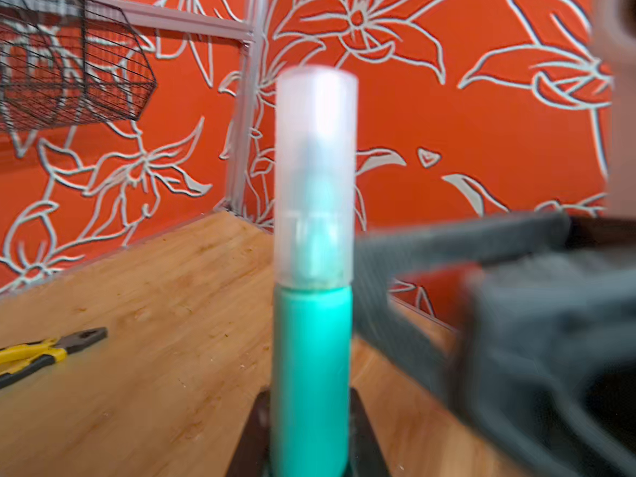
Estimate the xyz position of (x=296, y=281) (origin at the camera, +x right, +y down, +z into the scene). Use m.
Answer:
(-0.004, 0.007, 0.064)

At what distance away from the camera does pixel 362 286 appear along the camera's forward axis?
0.266ft

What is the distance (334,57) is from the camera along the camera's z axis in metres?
0.716

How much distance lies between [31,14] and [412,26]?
58.3 centimetres

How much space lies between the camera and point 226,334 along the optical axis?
1.848 feet

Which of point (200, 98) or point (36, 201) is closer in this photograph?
point (36, 201)

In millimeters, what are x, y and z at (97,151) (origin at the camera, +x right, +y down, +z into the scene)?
(-376, -140, 593)

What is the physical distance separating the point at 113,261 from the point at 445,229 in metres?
0.680

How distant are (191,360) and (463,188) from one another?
53.3cm

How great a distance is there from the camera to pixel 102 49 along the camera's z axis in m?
0.519

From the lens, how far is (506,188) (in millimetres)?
651

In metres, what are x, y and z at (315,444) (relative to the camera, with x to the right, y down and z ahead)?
(-0.001, 0.033, 0.068)

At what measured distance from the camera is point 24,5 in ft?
1.314

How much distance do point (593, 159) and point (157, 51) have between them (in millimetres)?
739

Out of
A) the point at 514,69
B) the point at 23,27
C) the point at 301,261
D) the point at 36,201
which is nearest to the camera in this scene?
the point at 301,261

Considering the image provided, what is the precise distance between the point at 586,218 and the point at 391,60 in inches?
25.11

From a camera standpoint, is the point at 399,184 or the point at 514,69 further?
the point at 399,184

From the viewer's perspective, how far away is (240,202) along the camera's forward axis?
955 mm

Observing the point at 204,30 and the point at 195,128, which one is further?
the point at 195,128

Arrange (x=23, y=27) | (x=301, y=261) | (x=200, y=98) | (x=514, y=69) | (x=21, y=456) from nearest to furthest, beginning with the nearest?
(x=301, y=261), (x=21, y=456), (x=23, y=27), (x=514, y=69), (x=200, y=98)

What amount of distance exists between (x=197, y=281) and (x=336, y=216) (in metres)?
0.630

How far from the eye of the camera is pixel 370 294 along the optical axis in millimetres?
82

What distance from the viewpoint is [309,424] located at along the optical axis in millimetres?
67
